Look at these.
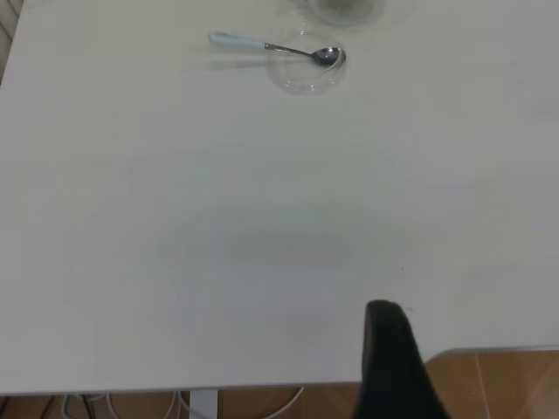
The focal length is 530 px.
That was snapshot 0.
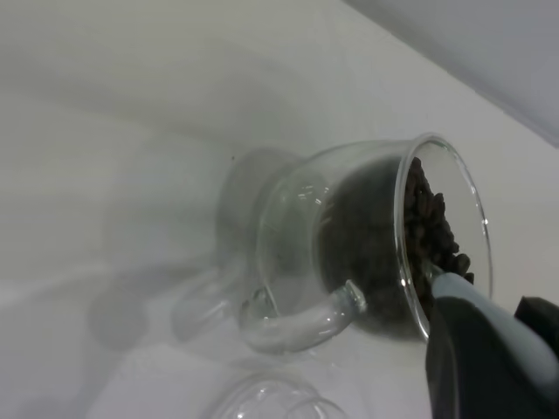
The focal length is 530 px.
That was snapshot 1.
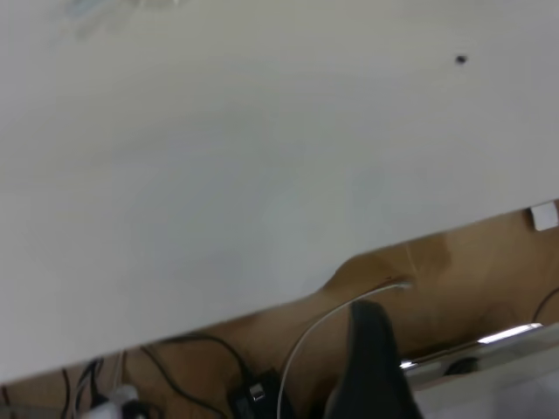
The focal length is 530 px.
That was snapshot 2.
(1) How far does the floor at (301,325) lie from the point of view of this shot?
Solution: 1527 millimetres
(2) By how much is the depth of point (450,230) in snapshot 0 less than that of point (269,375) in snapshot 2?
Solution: 987 millimetres
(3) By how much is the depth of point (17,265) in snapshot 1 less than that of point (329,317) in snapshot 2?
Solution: 1375 millimetres
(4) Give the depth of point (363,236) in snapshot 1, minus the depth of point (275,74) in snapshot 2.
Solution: -297 millimetres
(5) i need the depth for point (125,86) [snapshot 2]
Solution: 491 millimetres
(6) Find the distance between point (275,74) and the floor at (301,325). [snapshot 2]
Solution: 1121 millimetres
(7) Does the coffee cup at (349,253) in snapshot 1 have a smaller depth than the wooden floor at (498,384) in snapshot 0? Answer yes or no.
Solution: yes
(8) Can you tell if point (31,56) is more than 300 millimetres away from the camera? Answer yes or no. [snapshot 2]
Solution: yes
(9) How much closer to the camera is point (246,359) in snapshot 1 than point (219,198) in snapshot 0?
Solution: 289 millimetres
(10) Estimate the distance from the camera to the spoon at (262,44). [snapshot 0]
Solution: 597 millimetres
